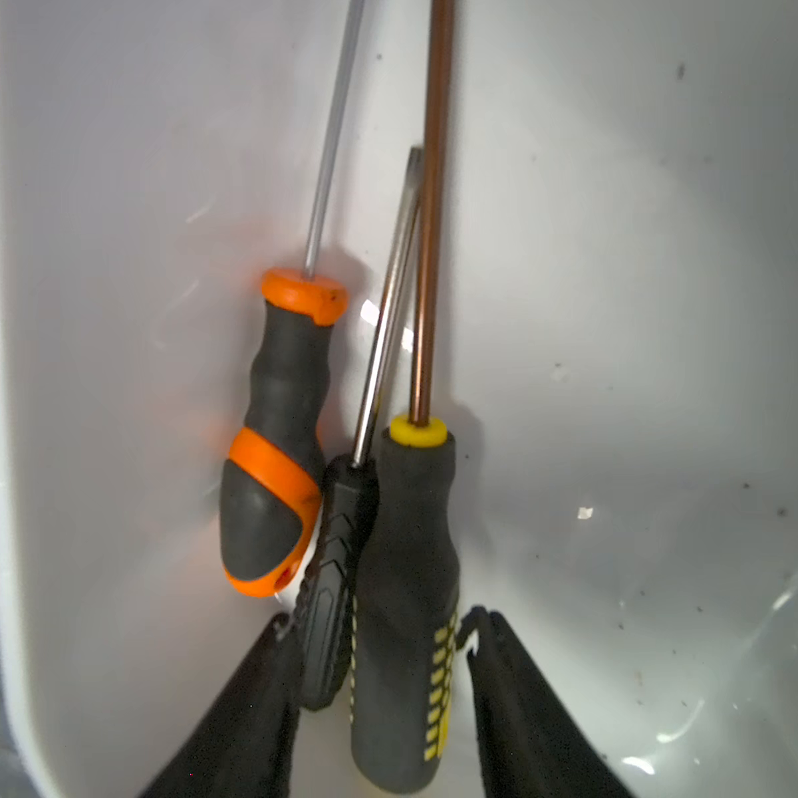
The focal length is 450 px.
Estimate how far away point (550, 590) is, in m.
0.131
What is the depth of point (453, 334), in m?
0.117
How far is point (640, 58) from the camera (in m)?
0.103
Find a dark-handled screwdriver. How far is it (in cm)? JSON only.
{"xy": [350, 491], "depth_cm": 11.4}
